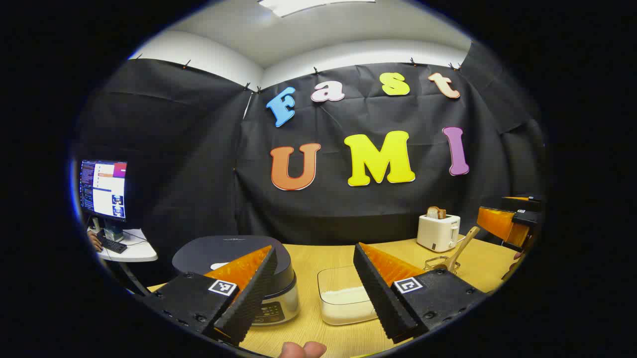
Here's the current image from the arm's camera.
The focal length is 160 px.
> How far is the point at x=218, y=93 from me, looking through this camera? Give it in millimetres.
811
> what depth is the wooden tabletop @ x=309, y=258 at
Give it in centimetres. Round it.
59
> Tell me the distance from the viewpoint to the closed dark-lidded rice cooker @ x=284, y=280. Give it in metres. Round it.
0.17
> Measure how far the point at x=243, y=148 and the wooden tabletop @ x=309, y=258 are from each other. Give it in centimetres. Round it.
89
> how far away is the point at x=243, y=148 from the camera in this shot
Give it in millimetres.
993
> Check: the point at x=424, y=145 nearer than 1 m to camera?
Yes
